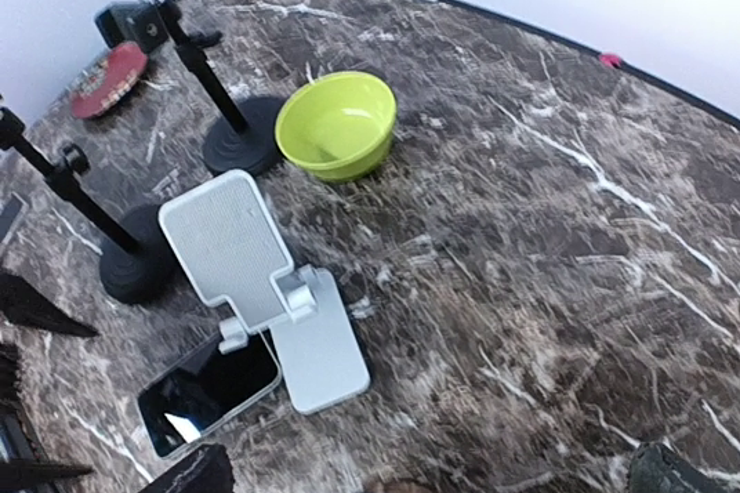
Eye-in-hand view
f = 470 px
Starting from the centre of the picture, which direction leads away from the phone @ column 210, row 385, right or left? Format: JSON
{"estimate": "right"}

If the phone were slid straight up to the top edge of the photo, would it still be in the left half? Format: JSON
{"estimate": "yes"}

